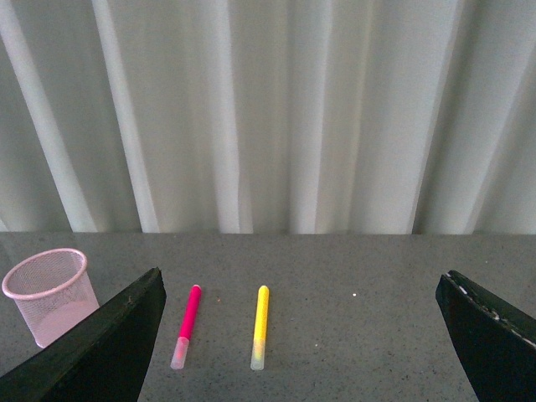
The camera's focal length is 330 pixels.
Operator: what's the in-plane offset to the cup from the tool tip's line
Round it. Reply in plain English.
Robot: Adjust 24 cm left and 20 cm down.
Operator: Find the depth of the pink pen. Round it. Reply in plain English.
Robot: Depth: 43 cm.
Operator: Robot, how far forward along the gripper's axis is the cup from your fingertips? Round it. Reply in plain English.
Robot: About 19 cm, forward only.
Operator: Compute the x-y correction (tool frame, no approach) needed to point the gripper at the pink pen. Round it. Reply in plain English.
Robot: Shift 12 cm left and 29 cm down.
